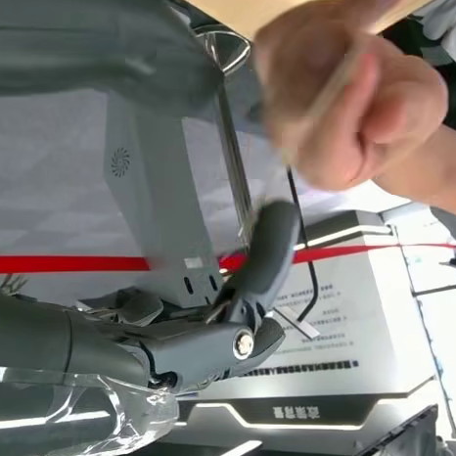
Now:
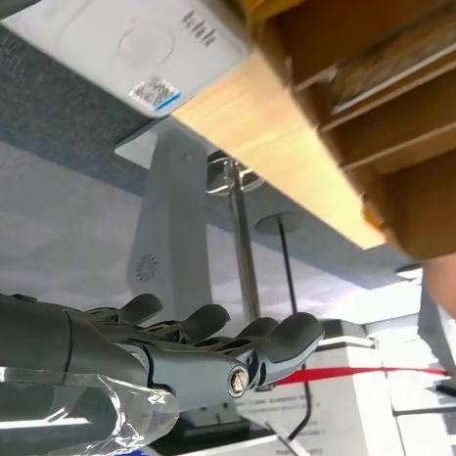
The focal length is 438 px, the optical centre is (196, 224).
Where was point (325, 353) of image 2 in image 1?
[343, 245]
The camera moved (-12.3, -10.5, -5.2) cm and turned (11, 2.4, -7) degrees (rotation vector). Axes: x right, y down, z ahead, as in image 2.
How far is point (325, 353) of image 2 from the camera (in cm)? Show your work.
In image 1: (343, 245)
Lens distortion: small
With the camera's turn undone = (343, 245) rotated by (-11, -2.4, 7) degrees = (318, 347)
Disparity in x = 318 − 325 = -7 px, too small to triangulate
Estimated depth ≈ 620.9 cm
